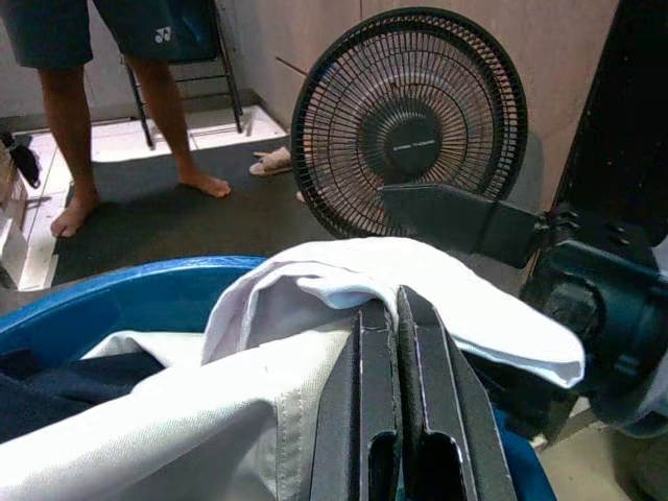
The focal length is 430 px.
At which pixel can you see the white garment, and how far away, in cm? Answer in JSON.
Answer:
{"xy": [418, 276], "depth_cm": 11.7}

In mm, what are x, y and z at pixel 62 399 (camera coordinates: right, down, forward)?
(-126, 68, 194)

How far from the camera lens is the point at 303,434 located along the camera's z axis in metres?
0.092

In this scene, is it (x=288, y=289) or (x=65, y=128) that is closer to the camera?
(x=288, y=289)

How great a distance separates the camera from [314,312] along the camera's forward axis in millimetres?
114

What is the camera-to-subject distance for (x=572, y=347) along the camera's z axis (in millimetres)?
119

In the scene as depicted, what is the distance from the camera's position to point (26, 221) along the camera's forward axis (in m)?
1.256

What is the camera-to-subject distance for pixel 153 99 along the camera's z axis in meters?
1.255

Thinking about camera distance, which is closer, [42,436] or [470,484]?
[470,484]

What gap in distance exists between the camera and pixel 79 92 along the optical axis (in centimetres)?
115.2

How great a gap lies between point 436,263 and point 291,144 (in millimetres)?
472

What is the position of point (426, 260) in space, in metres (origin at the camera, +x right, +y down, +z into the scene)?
(0.025, 0.003, 0.124)

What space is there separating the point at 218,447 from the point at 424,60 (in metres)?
0.558

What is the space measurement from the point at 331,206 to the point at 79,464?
516 millimetres

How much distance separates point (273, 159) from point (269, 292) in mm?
1445

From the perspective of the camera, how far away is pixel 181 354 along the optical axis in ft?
0.821

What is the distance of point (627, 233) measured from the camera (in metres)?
0.159
